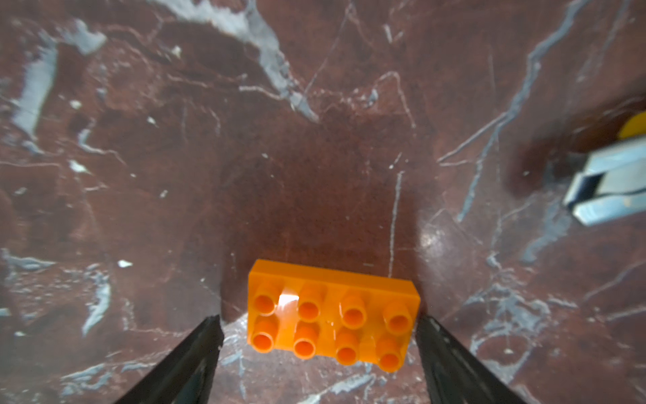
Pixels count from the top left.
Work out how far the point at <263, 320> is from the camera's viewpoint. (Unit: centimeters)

It's 8.8 centimeters away.

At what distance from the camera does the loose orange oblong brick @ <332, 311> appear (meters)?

0.086 meters from the camera.

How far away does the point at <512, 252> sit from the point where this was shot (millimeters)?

87 millimeters or so.

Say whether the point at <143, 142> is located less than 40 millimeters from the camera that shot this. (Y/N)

N.

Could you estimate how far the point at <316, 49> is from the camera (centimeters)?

Approximately 7.4 centimeters.

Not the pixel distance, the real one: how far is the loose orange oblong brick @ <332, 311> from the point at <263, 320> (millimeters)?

Approximately 27 millimeters.

